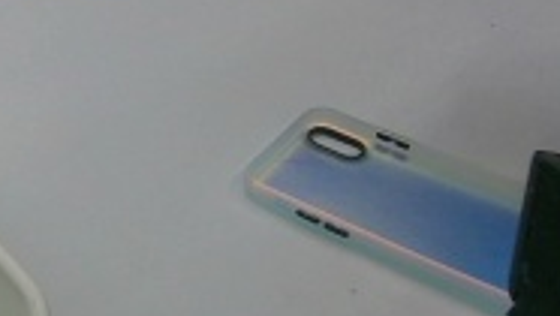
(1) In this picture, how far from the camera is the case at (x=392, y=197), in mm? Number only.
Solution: 307
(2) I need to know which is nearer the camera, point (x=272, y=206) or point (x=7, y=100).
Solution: point (x=272, y=206)
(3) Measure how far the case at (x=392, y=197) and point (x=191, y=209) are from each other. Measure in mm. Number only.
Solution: 90
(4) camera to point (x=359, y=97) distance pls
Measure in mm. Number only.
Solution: 379
